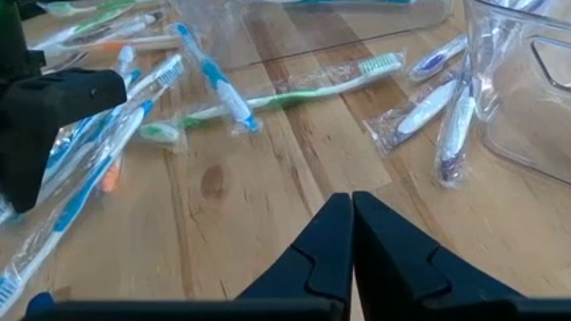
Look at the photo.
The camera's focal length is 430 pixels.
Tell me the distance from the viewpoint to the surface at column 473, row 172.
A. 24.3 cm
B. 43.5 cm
A
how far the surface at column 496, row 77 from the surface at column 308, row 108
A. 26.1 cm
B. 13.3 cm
B
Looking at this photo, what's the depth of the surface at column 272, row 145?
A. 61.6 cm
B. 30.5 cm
B
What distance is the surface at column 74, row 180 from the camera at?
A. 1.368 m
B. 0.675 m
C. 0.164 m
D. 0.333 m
D
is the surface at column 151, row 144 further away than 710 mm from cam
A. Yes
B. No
B
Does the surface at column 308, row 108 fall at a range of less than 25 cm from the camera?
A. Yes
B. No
B
